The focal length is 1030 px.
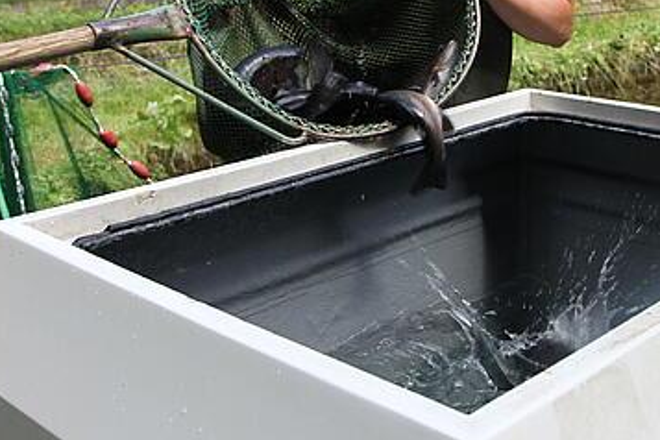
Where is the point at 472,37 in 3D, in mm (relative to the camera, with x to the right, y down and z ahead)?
(317, -405, 2250)

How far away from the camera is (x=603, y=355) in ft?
3.52

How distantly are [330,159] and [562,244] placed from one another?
2.42ft

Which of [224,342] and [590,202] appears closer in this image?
[224,342]

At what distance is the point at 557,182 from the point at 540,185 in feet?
0.18

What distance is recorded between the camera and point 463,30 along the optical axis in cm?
226

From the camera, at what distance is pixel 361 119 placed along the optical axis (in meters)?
2.21

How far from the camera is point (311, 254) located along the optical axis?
206 centimetres

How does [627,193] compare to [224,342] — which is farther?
[627,193]

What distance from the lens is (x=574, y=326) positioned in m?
2.36

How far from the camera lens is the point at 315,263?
81.5 inches

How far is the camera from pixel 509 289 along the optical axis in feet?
8.20

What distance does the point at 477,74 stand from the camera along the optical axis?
8.91ft

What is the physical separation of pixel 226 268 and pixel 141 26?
1.51 ft

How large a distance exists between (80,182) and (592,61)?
5430 mm

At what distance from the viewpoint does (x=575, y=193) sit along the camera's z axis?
2.40m

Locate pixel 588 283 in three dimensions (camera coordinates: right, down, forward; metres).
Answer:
(0.61, 0.15, 2.38)

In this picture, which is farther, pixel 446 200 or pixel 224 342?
pixel 446 200

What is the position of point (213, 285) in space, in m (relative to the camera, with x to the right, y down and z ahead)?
(-0.21, 0.12, 1.90)

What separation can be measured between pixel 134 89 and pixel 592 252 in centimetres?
565

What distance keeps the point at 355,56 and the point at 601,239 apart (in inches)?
28.0
